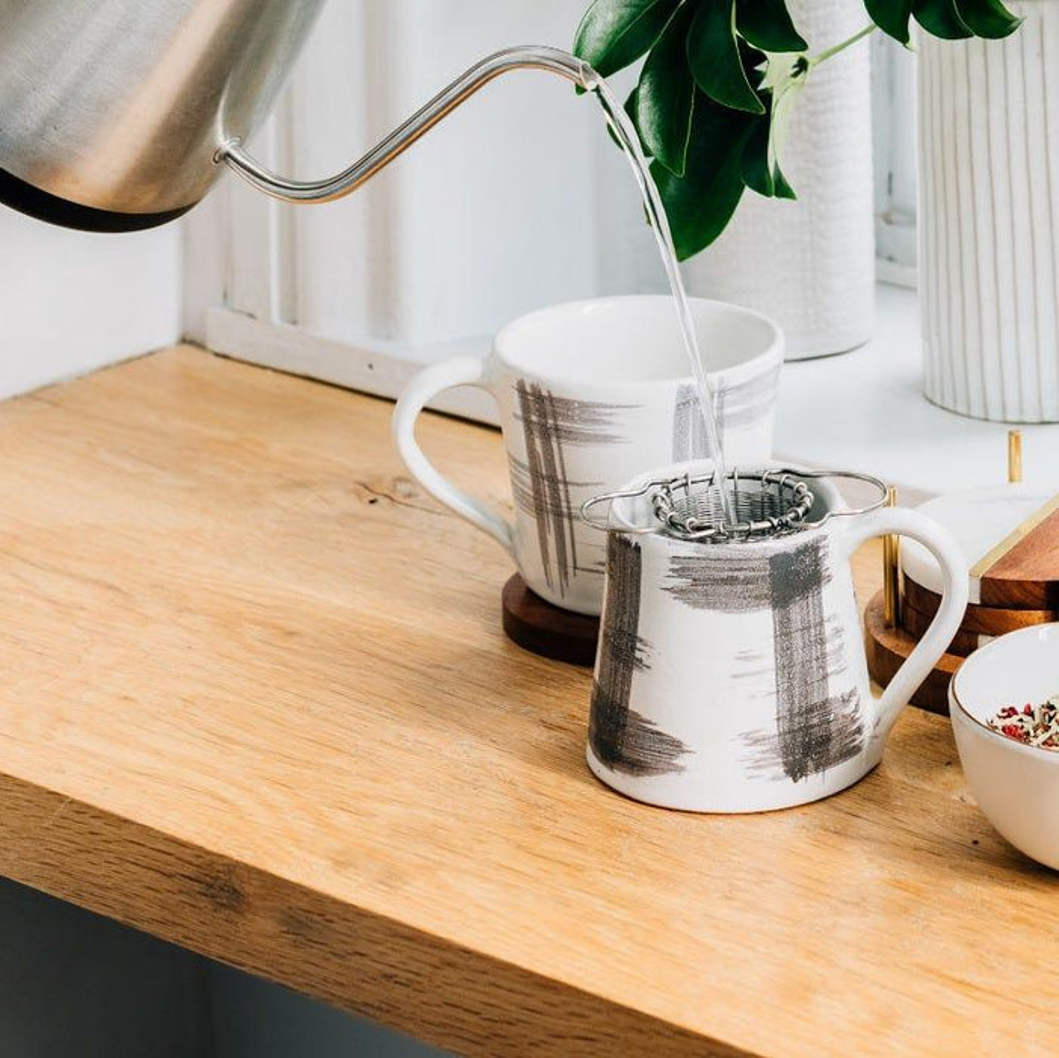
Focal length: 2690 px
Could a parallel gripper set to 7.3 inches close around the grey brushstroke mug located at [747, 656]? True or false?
true

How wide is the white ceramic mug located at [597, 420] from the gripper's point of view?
5.4 inches wide.

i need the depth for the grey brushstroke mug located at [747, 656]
Close to 33.9 inches.

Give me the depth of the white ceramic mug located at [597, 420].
Estimated at 37.2 inches.

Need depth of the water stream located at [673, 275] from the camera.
Looks like 35.9 inches.

